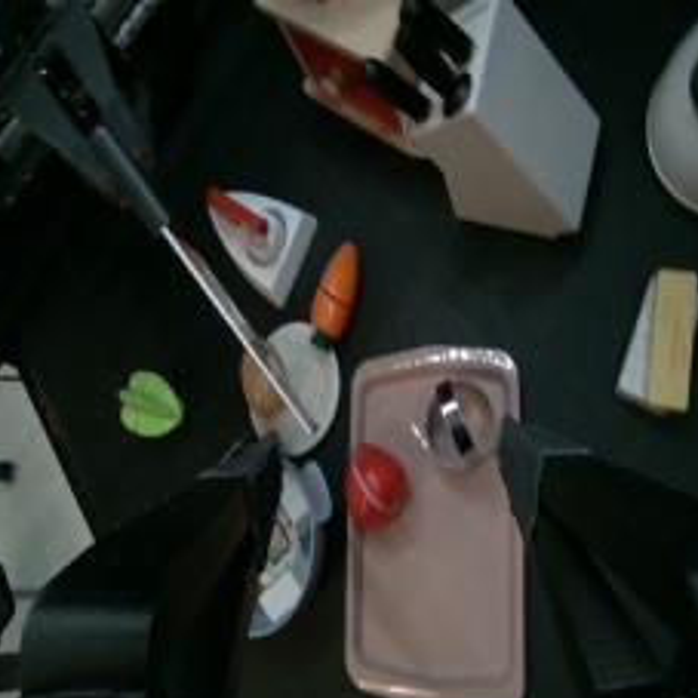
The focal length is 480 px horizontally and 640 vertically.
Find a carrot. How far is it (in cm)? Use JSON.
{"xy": [336, 287], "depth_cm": 44.8}
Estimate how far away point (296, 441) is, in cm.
47.0
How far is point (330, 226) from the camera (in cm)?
49.5
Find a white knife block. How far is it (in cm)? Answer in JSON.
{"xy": [481, 112], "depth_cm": 31.4}
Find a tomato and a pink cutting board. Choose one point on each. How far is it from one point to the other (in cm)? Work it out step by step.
Tomato: at (373, 484), depth: about 39.2 cm
Pink cutting board: at (438, 604), depth: about 40.2 cm
Offset in the image plane: about 9.4 cm
Depth offset = 40.2 - 39.2 = 1.0 cm
Distance = sqrt(offset in the image plane^2 + depth offset^2) = sqrt(9.4^2 + 1.0^2) = 9.5 cm
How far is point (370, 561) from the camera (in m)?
0.43
